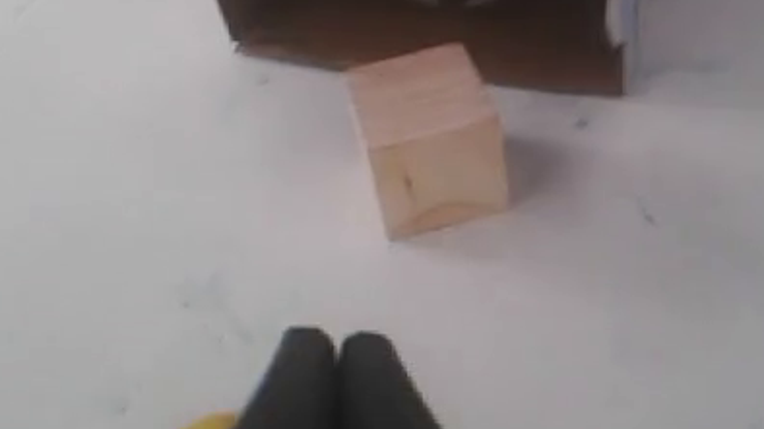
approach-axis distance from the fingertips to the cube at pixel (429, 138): 28.6cm
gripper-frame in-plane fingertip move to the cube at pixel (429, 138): 4.4cm right / 6.7cm down
